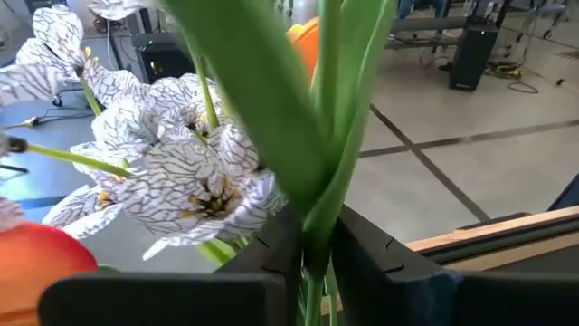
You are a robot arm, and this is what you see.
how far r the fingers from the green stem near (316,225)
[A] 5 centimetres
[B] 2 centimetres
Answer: B
